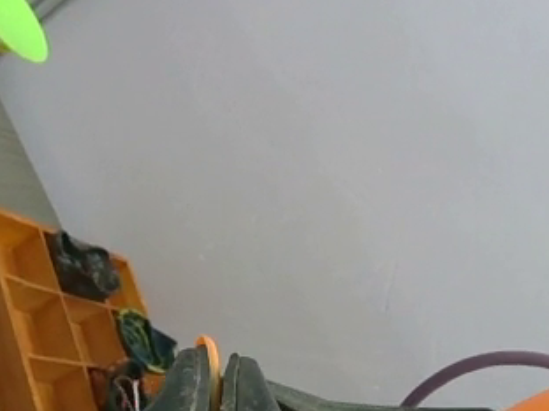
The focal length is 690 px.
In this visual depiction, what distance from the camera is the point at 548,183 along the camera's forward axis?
31.40 inches

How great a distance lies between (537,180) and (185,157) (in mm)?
428

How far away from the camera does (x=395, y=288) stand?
832 mm

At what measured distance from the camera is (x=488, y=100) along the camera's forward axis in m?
0.823

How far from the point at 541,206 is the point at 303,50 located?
0.337 metres

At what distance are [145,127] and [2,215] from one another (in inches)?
11.08

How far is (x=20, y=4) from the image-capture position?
1.260 ft

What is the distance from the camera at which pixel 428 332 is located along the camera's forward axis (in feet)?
2.681

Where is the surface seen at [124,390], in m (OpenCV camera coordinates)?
(-0.154, 0.190, 0.682)

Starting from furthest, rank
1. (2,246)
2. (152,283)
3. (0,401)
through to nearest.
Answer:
(152,283)
(2,246)
(0,401)

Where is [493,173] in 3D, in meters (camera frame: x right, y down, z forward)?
(0.248, -0.035, 0.814)

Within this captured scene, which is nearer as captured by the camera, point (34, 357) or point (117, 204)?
point (34, 357)

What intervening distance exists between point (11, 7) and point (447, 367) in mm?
627

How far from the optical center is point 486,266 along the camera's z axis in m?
0.807

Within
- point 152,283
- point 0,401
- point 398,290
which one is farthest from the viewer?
point 152,283

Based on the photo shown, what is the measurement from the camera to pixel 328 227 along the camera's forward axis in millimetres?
859

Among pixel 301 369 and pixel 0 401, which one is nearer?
pixel 0 401

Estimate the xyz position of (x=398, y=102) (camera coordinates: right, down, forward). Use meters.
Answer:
(0.145, -0.119, 0.849)

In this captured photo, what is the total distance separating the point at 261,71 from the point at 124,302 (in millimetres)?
343

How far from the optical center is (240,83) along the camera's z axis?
2.965 feet

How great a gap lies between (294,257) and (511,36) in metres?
0.352

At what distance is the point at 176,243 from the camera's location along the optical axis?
2.985 feet

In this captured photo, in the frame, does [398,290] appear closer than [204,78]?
Yes
